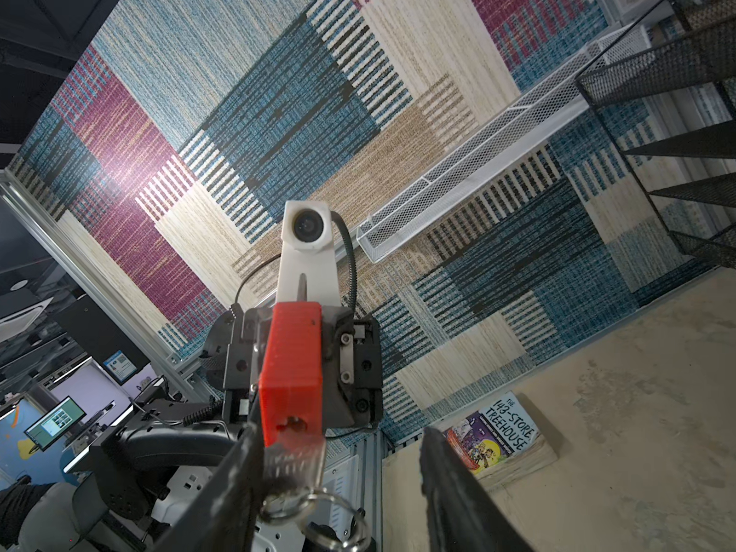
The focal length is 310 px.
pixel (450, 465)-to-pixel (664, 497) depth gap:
290 mm
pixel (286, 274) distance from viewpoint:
214 mm
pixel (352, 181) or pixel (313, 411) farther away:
Pixel (352, 181)
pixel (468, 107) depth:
536 mm
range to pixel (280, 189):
581 mm
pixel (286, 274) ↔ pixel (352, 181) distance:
397 mm
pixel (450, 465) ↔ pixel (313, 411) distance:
44 mm
